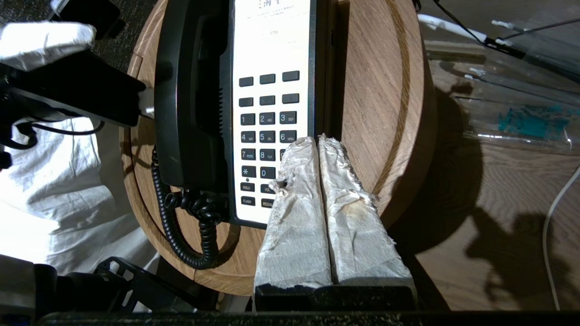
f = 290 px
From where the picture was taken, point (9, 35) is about 187 millimetres away.
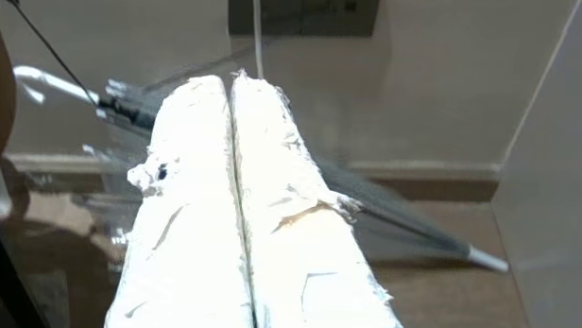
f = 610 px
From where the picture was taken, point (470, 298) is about 920 millimetres away.
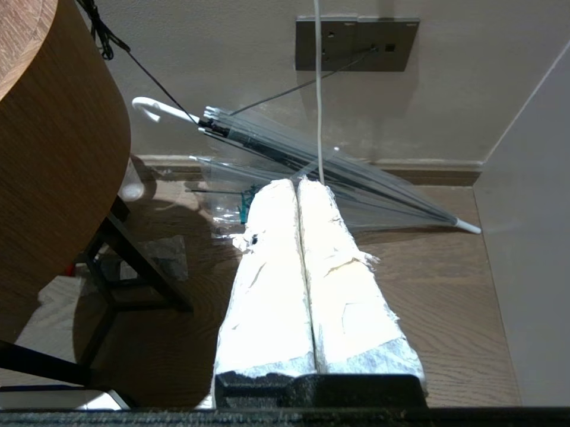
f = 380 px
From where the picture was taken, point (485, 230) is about 834 millimetres away.
